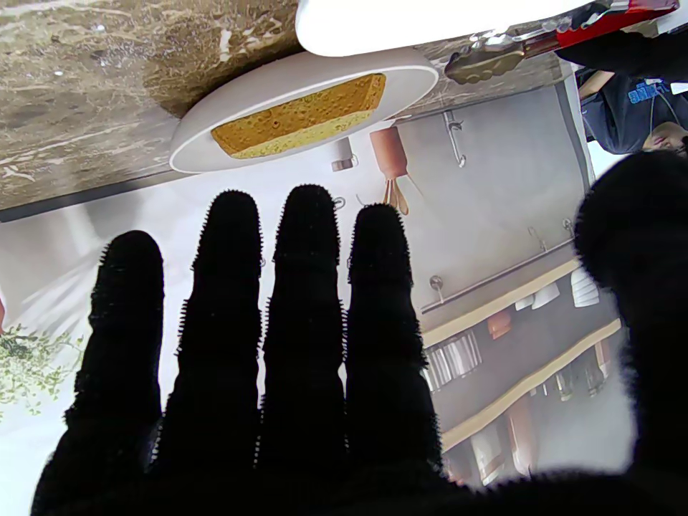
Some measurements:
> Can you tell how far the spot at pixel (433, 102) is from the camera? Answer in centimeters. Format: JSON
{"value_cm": 65.9}
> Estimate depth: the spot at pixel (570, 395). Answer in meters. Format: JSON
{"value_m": 0.981}
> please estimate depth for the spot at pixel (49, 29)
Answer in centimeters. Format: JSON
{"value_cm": 15.6}
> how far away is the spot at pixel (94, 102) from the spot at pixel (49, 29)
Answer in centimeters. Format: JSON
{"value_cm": 9.1}
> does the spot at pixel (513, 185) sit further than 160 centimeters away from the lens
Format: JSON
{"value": false}
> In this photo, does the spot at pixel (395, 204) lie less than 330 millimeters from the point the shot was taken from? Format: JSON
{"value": false}
